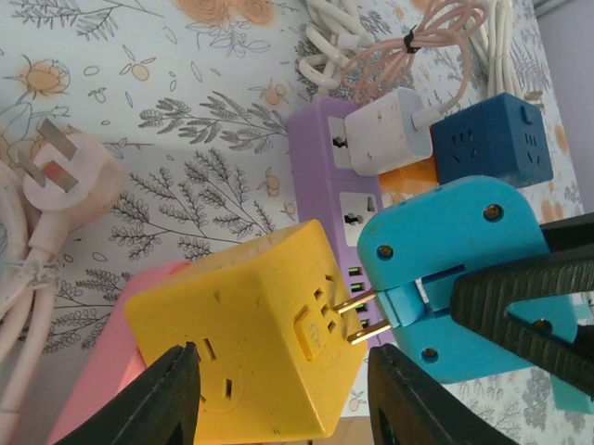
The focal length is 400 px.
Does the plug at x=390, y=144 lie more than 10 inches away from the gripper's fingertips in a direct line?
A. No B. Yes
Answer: A. No
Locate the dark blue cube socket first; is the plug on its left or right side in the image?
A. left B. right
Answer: A. left
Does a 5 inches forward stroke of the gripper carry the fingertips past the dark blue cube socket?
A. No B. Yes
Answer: A. No
